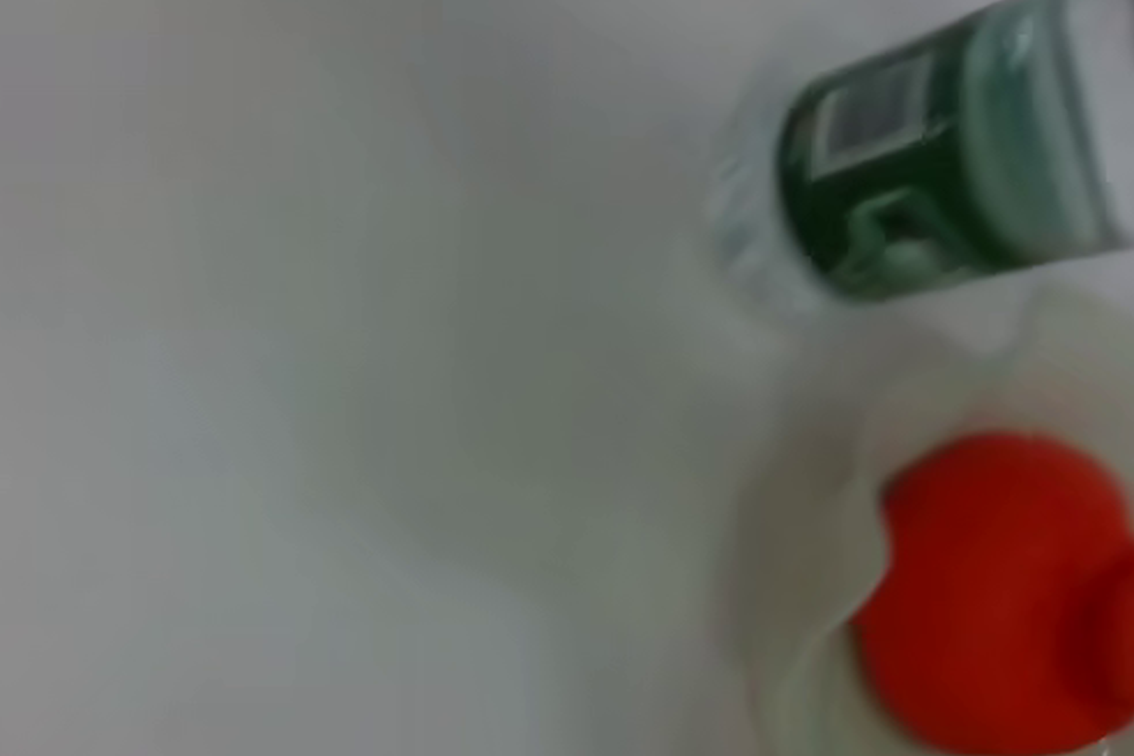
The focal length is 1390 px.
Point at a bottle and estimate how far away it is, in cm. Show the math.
Pixel: (962, 153)
Endpoints: (921, 36), (1017, 268)
Size in the image = sqrt((1017 - 921)^2 + (268 - 36)^2) = 251 px
True size: about 5.6 cm
Depth = focal length * true size / size in the image = 1390 * 5.6 / 251 = 31.0 cm
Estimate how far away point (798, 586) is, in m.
0.374
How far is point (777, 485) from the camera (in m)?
0.379
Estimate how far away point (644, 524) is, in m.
0.353
